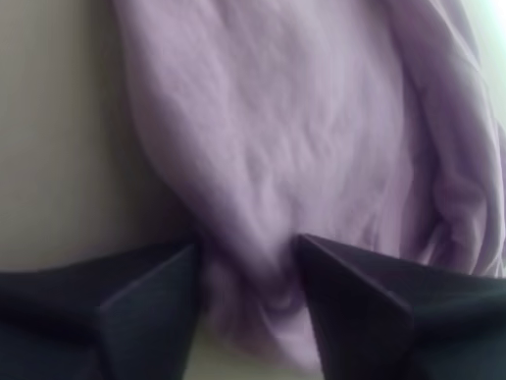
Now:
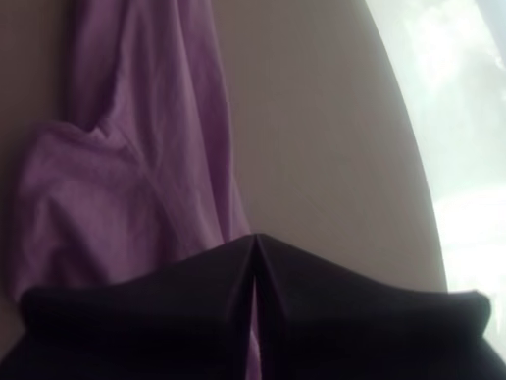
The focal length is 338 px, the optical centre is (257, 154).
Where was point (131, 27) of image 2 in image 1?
out of view
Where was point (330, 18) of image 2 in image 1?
out of view
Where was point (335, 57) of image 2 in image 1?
out of view
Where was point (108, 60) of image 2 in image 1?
out of view
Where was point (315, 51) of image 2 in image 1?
out of view
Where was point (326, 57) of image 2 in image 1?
out of view
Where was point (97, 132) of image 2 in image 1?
out of view
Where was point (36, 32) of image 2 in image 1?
out of view
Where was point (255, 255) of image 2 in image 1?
on the gripper
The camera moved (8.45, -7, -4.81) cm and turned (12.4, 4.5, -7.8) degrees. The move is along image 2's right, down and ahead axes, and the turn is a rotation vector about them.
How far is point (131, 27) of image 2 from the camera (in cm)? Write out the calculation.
Match in image 1: out of view, so can't triangulate
Estimated depth: about 21.2 cm
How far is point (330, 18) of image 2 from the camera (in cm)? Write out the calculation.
Match in image 1: out of view, so can't triangulate
Estimated depth: about 38.3 cm
